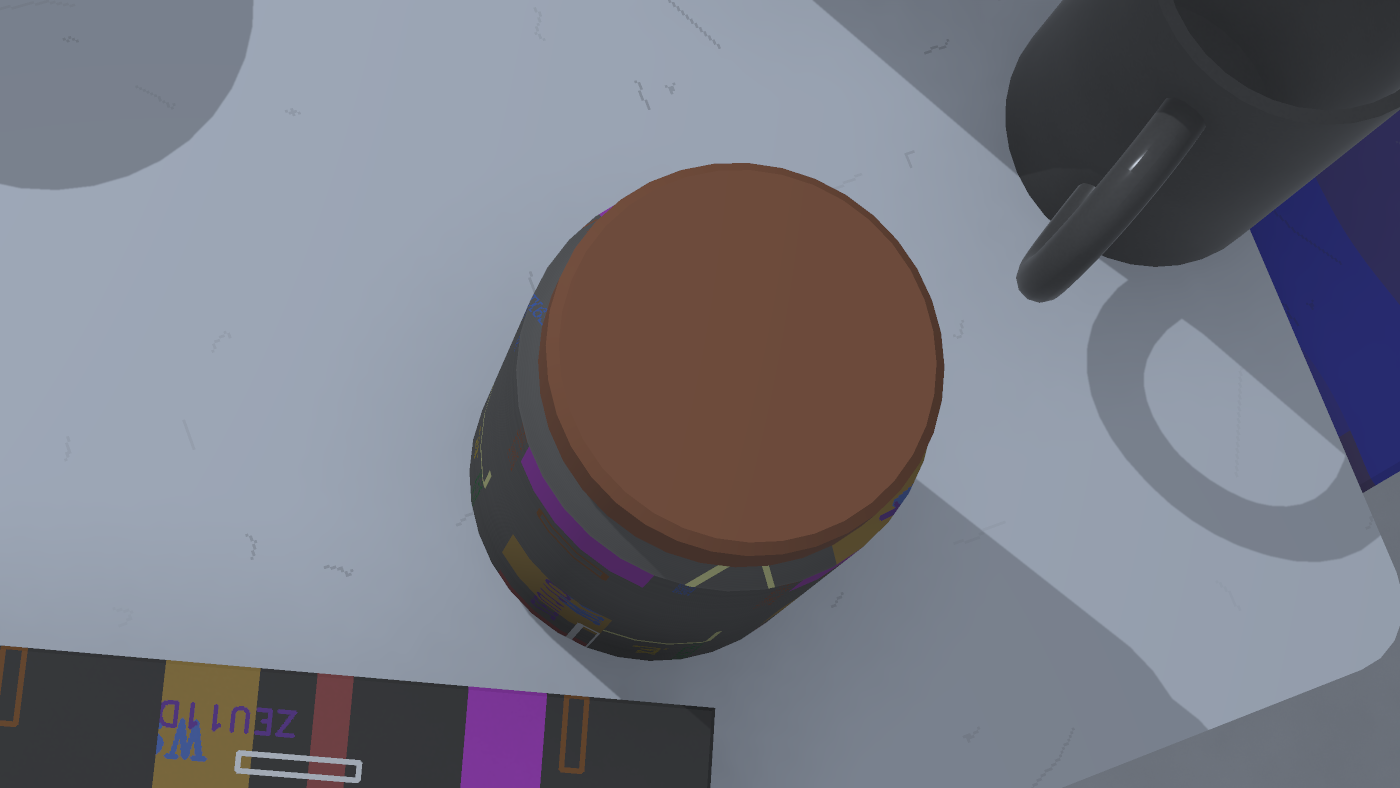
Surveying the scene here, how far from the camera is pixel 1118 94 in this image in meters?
0.556

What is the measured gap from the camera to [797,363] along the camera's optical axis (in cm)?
47.9

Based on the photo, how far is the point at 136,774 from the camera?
51.7cm

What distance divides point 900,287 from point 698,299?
1.45 inches

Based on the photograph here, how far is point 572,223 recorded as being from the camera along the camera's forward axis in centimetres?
59.6

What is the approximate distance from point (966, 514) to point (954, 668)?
0.034 m

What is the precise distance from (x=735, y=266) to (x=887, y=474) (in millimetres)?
45

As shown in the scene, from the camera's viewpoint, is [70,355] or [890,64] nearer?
[70,355]

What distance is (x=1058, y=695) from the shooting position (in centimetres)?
59.1

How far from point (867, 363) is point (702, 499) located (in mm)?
39

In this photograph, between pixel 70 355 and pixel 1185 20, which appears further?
pixel 1185 20

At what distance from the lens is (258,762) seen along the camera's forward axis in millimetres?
521

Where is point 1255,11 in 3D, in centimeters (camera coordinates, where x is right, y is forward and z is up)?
(12.5, 61.6, 8.6)

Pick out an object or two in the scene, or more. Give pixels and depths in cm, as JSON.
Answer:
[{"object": "mug", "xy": [1186, 121], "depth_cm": 53.4}]

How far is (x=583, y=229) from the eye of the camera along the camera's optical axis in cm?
49.8

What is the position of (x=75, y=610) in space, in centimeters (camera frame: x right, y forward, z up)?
(-12.7, 55.8, -4.4)

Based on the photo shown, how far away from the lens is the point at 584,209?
598 millimetres

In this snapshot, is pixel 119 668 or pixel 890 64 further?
pixel 890 64
